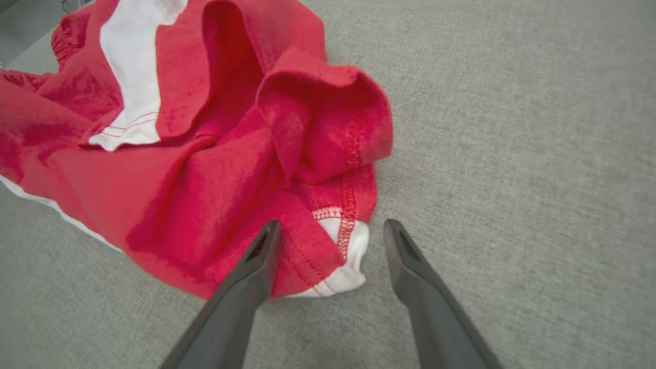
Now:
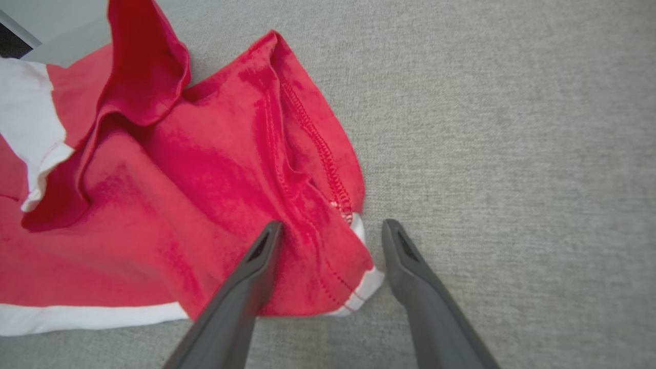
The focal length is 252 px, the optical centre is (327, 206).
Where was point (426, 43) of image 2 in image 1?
out of view
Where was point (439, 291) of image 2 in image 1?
on the gripper
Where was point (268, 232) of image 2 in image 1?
on the gripper
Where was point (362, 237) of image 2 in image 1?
moved
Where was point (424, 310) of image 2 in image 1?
on the gripper
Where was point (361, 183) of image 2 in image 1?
moved
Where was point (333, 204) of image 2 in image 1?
moved
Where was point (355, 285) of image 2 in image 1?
moved
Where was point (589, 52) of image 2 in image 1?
out of view
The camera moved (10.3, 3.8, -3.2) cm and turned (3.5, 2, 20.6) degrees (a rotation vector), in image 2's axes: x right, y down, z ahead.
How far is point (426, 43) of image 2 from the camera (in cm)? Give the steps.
Match in image 1: out of view, so can't triangulate
Depth by eye ≈ 12.8 cm
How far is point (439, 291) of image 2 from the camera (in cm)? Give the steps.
Match in image 1: it moves with the camera, so can't triangulate
Depth by eye ≈ 7.1 cm
